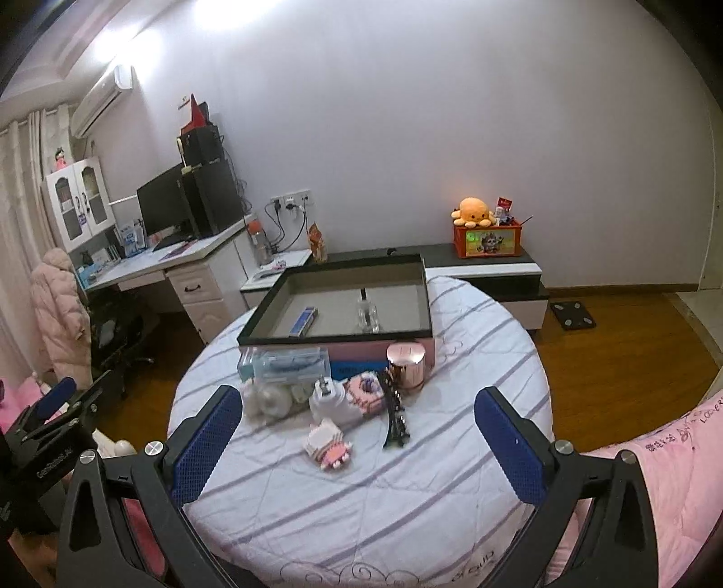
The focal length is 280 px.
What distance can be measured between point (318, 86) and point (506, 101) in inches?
37.37

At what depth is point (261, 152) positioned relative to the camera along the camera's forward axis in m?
1.296

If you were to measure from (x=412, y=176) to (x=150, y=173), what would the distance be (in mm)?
1781

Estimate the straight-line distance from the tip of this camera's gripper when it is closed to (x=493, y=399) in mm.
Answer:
63

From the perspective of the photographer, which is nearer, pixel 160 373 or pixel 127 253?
pixel 160 373

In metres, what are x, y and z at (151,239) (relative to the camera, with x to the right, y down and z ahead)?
(-1.569, -0.547, 1.671)

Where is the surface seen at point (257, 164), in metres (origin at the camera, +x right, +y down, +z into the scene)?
(-0.547, -0.810, 1.337)

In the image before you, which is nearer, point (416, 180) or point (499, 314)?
point (499, 314)

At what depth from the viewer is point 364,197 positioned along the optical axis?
138.1 cm

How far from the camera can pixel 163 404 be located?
52.13 inches

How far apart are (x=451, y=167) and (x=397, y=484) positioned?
1398 millimetres

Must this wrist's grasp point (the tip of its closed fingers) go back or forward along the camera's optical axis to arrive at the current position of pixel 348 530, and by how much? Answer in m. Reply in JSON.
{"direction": "forward", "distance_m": 0.068}

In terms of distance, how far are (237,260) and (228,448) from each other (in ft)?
4.028

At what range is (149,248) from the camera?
165.5cm

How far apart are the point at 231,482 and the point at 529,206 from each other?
165.7cm

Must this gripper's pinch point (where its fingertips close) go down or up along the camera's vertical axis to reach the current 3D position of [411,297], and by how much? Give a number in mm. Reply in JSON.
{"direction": "up", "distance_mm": 59}

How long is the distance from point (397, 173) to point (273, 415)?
4.269ft

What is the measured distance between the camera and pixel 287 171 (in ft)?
4.425

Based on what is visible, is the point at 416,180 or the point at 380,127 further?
the point at 416,180

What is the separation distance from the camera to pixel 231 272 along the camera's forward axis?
50.85 inches

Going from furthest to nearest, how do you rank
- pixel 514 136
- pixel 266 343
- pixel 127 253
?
1. pixel 127 253
2. pixel 514 136
3. pixel 266 343

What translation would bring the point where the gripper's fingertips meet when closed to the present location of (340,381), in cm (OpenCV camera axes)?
(-2.2, 5.8, 23.4)

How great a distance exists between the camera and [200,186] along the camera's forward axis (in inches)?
43.64

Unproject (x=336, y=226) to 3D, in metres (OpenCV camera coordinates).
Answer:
(-0.105, -0.463, 1.494)

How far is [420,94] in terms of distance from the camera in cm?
102.5

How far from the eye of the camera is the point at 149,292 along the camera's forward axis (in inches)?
80.78

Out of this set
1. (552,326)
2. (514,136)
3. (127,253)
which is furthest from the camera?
(127,253)
